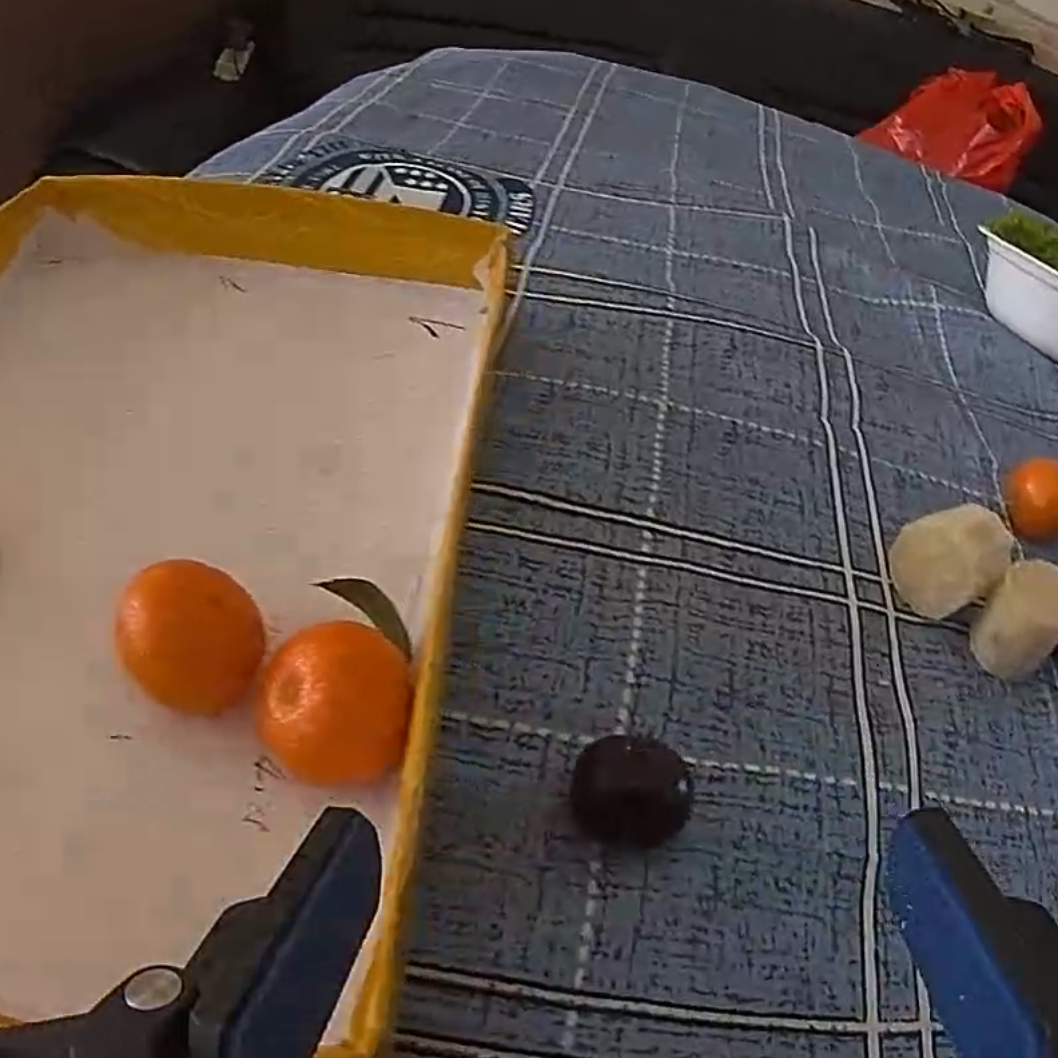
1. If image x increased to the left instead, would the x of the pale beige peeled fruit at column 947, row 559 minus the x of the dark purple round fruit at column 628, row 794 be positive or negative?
negative
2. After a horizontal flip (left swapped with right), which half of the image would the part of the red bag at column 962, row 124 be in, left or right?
left
